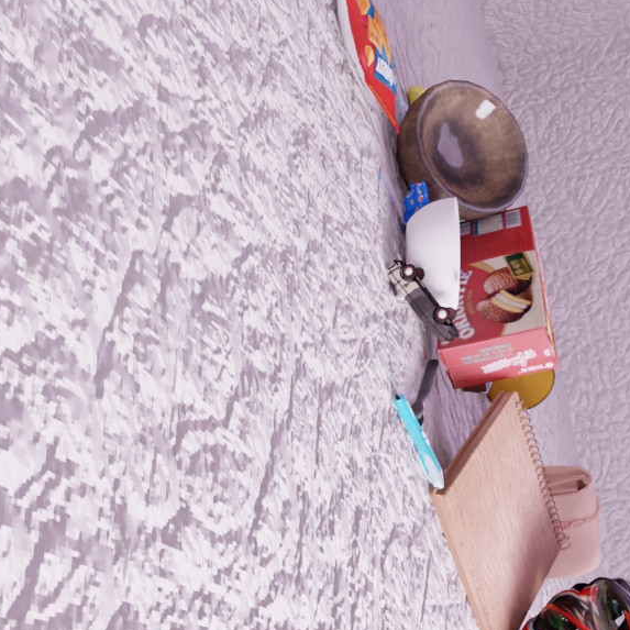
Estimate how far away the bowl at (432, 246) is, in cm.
102.3
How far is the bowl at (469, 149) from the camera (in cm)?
116.1
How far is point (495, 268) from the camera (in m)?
1.07
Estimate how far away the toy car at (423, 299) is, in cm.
95.7
